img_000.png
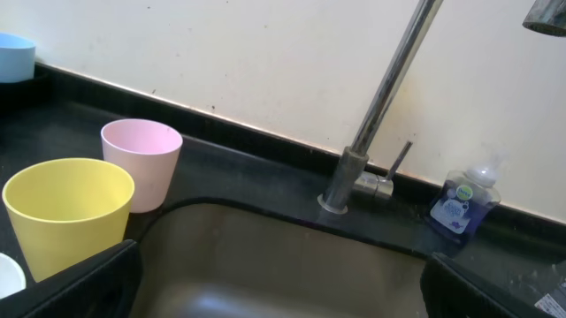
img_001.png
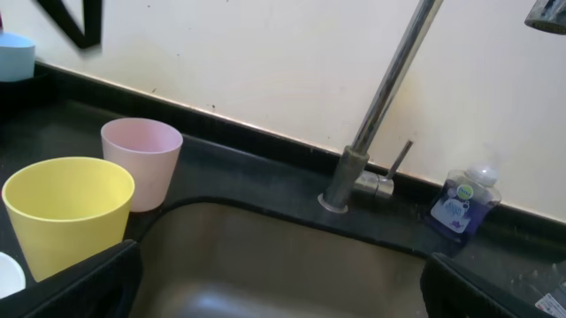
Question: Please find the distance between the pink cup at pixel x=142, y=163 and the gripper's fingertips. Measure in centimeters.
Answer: The pink cup at pixel x=142, y=163 sits 22.1 centimeters from the gripper's fingertips.

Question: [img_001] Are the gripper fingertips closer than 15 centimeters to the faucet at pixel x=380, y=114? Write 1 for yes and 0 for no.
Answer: 0

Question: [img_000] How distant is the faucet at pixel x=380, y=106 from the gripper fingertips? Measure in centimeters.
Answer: The separation between the fingertips and the faucet at pixel x=380, y=106 measures 30.1 centimeters.

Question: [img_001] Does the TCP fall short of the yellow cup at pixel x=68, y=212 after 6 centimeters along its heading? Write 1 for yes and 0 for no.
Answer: 1

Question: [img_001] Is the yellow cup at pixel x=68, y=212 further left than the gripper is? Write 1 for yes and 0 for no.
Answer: 1

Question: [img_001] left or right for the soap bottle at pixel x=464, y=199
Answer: Measured against the claw, the soap bottle at pixel x=464, y=199 lies right.

